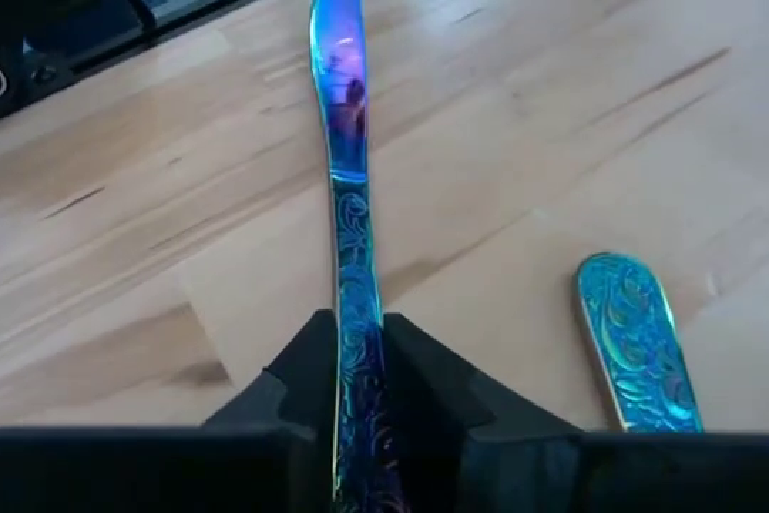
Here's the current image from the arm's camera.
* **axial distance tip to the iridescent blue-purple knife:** 4.0cm
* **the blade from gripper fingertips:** 9.9cm
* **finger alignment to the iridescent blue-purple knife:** Left 0.2cm; up 3.0cm
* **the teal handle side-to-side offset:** Right 6.2cm
